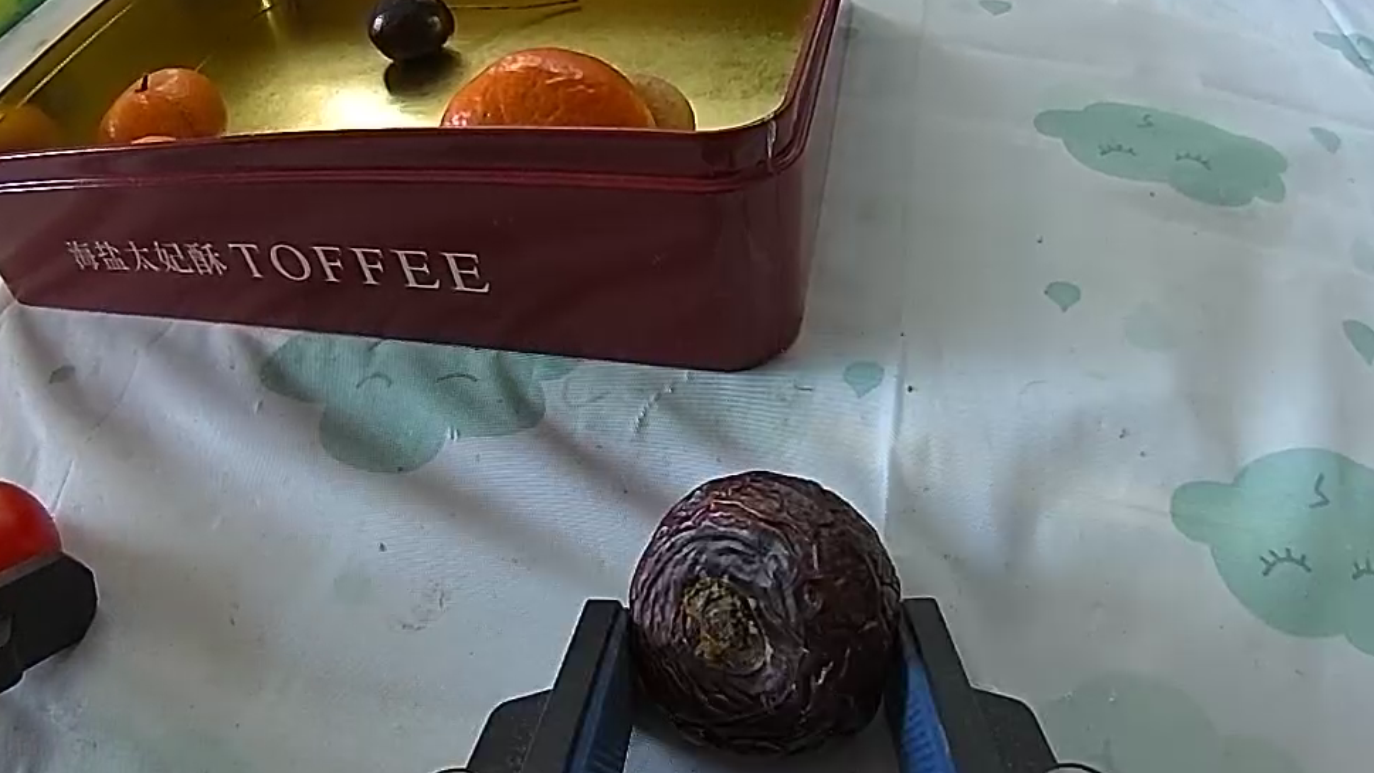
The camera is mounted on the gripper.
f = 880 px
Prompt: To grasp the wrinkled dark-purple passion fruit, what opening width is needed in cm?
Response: 3.6 cm

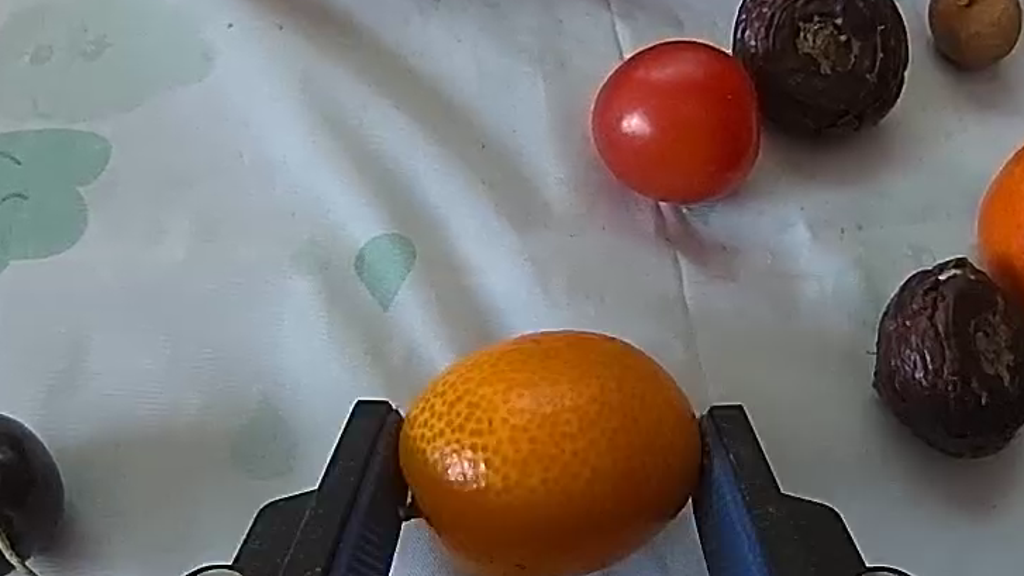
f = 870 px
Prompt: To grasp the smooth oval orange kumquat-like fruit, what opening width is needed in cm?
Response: 3.7 cm

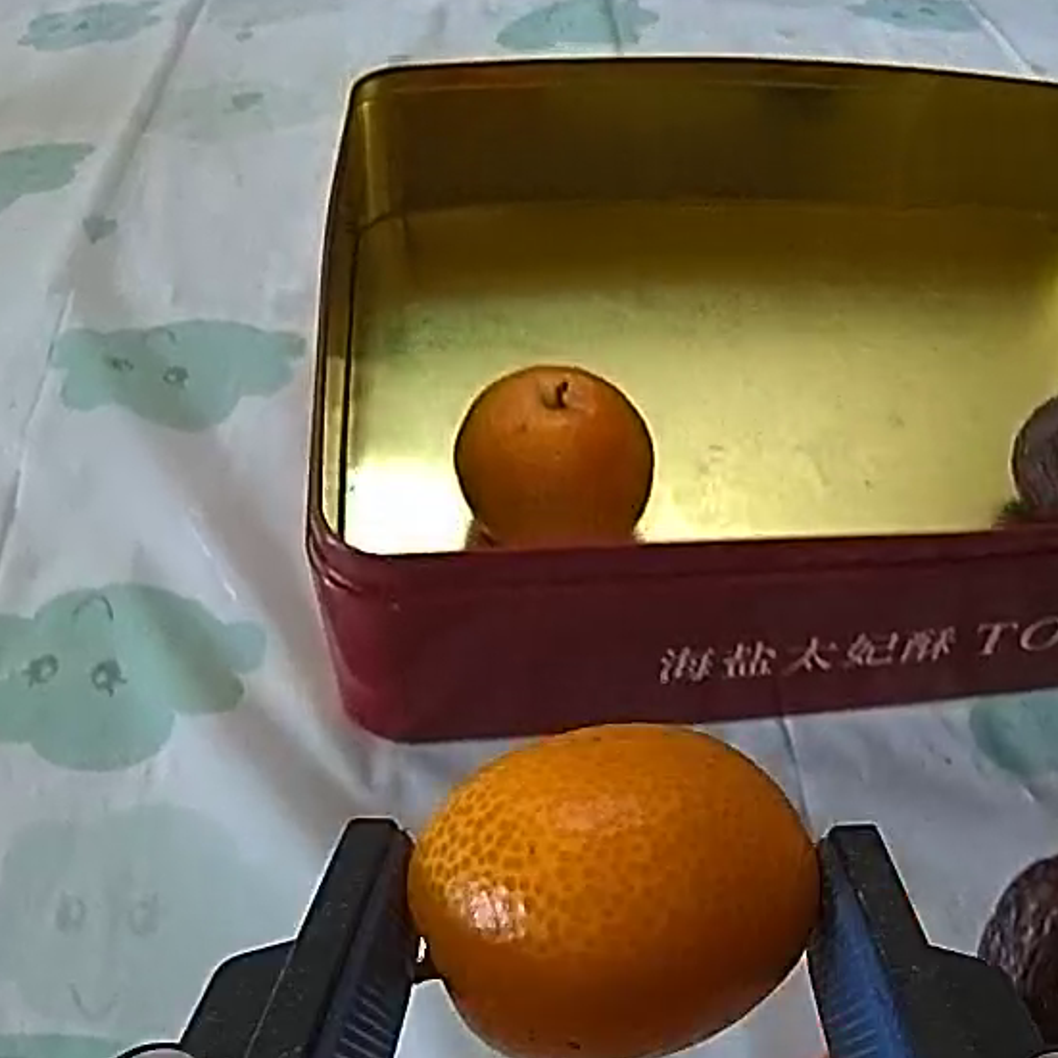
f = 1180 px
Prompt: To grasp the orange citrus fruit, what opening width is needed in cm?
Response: 3.8 cm

